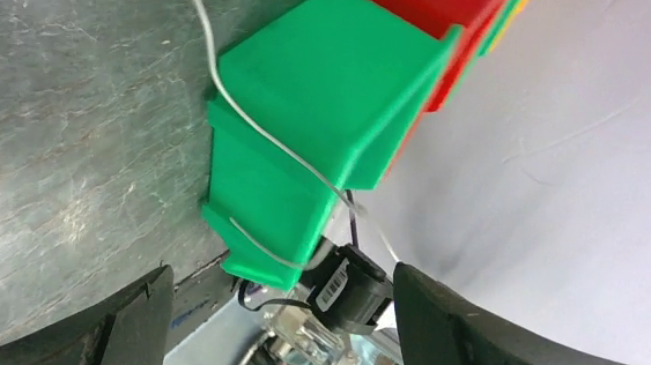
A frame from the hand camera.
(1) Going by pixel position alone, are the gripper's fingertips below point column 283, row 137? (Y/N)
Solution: Y.
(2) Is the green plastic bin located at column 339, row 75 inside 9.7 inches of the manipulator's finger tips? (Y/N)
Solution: Y.
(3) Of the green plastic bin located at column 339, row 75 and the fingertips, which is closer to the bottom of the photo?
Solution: The fingertips.
